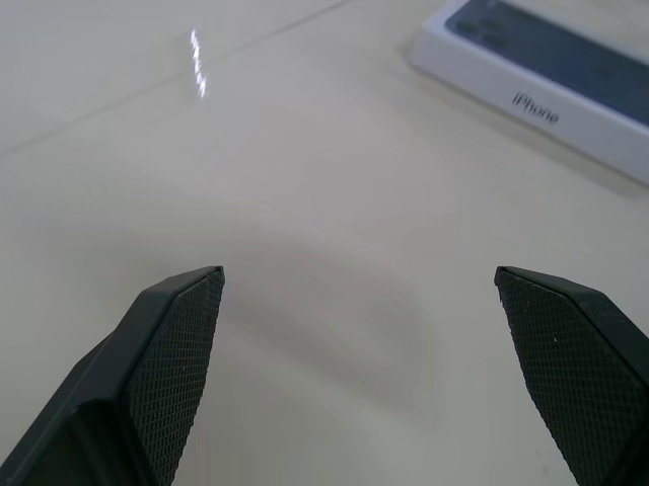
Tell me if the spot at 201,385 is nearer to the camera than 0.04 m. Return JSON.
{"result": false}
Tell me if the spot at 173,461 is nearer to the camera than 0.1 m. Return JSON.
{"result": true}
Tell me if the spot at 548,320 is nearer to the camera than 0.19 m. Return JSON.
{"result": true}
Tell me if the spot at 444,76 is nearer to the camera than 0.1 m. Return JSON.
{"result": false}
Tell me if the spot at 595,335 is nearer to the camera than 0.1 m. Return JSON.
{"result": true}
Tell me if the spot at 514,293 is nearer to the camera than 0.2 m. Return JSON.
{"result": true}
